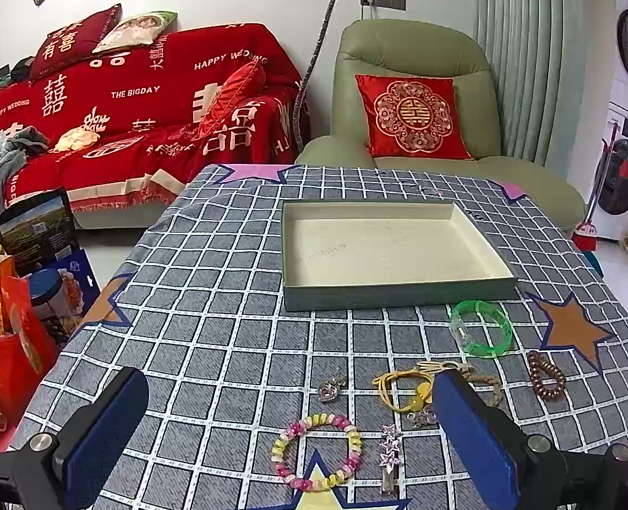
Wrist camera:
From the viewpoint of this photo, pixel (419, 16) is 151 cm away.
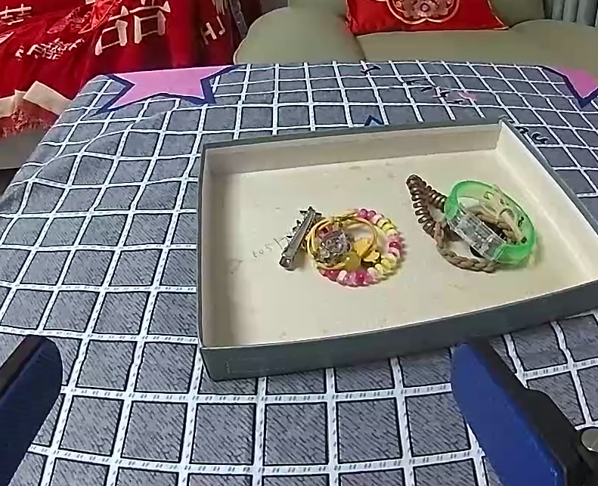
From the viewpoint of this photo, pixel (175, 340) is 28 cm away.
